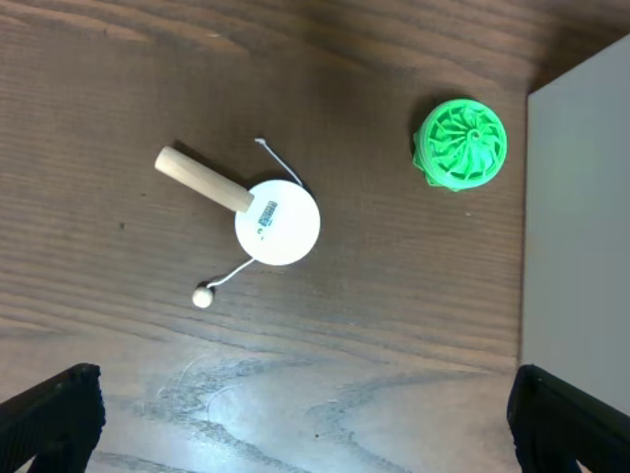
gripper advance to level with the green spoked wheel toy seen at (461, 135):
17 cm.
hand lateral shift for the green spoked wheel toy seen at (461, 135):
9 cm to the right.
